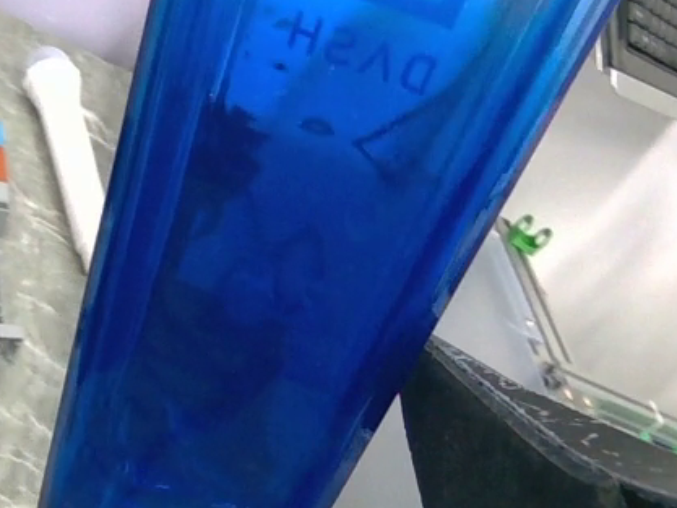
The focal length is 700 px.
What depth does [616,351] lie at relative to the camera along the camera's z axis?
1.416m

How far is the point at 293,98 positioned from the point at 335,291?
3.2 centimetres

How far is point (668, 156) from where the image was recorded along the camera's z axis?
1.108 meters

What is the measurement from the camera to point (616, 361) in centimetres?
143.7

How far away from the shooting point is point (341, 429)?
126 mm

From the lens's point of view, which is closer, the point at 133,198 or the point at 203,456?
the point at 133,198

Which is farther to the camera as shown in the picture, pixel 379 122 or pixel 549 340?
pixel 549 340

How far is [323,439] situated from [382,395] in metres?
0.014

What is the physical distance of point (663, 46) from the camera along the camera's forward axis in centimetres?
70.6

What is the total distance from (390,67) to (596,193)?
1.109m

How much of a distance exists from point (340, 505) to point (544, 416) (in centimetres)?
43.4

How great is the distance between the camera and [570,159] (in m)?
1.090

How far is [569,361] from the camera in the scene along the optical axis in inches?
34.93

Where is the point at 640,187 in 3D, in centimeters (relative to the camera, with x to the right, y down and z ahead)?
(44.9, -10.1, 114.4)

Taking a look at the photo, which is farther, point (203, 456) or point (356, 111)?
point (203, 456)

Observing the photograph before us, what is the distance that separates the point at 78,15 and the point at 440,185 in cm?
71.6

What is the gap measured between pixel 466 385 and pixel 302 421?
29 mm

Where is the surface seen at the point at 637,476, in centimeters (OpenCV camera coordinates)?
(3.1, 2.3, 7.9)

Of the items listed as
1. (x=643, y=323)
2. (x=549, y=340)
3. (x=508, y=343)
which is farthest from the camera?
(x=643, y=323)

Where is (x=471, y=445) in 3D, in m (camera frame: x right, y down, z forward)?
(0.020, 0.029, 0.112)

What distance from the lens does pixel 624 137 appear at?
107.4 centimetres

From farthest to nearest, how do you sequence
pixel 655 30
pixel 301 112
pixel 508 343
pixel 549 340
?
pixel 549 340 → pixel 508 343 → pixel 655 30 → pixel 301 112

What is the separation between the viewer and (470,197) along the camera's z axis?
0.108 m
